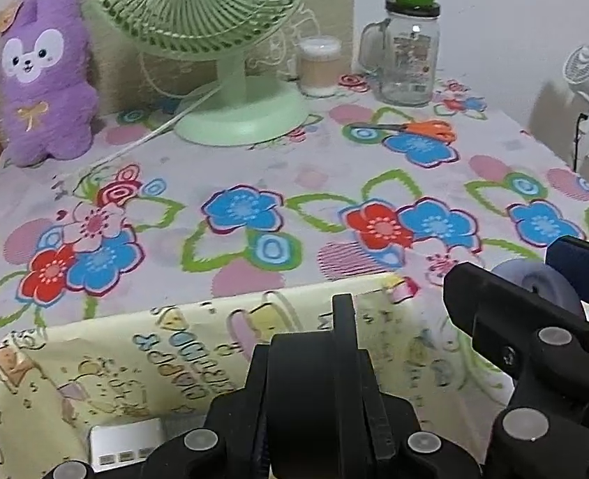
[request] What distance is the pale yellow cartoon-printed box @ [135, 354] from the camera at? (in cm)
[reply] Around 18.3 centimeters.
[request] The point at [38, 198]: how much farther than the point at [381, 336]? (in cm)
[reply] Around 22.0 centimeters.
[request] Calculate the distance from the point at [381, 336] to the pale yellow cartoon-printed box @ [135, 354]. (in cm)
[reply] Around 11.6 centimeters.
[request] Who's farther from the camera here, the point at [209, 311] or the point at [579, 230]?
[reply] The point at [579, 230].
